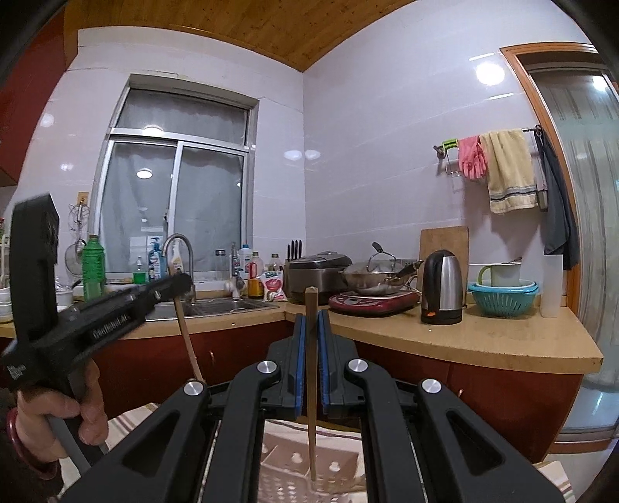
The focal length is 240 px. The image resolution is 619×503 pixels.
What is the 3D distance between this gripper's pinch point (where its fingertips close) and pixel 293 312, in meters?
0.886

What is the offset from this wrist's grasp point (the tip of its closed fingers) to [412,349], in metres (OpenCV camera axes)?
(0.263, 0.192, 0.417)

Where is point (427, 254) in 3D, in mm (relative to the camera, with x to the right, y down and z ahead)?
(559, -33, 1045)

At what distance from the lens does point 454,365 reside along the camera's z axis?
457 millimetres

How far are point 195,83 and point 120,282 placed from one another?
4.822 ft

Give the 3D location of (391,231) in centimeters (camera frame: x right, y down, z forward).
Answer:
(44.2, -16.5, 125.0)

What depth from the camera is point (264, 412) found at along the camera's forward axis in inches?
2.60

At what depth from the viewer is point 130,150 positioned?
114.4 cm

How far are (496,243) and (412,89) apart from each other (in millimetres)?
1005

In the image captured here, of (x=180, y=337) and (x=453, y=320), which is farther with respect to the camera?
(x=180, y=337)

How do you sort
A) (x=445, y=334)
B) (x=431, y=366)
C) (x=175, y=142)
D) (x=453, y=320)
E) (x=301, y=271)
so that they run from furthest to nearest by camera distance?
1. (x=175, y=142)
2. (x=301, y=271)
3. (x=453, y=320)
4. (x=445, y=334)
5. (x=431, y=366)

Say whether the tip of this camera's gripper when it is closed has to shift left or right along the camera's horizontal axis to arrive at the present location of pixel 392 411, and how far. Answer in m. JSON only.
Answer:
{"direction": "right", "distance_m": 0.023}

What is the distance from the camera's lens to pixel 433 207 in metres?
1.048

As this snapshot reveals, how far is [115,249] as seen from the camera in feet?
3.678

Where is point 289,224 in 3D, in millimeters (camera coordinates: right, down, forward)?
(-157, -271, 1746)

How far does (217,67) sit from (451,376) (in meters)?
2.310

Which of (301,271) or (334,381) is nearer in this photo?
(334,381)

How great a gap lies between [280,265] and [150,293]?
4.166ft

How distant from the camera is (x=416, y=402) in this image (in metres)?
0.065

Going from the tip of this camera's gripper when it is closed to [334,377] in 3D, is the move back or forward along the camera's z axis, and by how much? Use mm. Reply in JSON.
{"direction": "back", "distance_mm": 52}

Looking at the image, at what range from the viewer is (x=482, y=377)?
0.396 meters

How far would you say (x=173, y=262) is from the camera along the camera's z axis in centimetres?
125.4

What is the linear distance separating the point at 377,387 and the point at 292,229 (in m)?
1.723

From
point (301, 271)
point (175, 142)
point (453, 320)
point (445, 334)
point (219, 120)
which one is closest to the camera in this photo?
point (445, 334)

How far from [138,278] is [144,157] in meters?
0.834

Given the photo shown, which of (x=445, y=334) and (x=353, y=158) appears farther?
(x=353, y=158)

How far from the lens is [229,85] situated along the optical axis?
55.43 inches
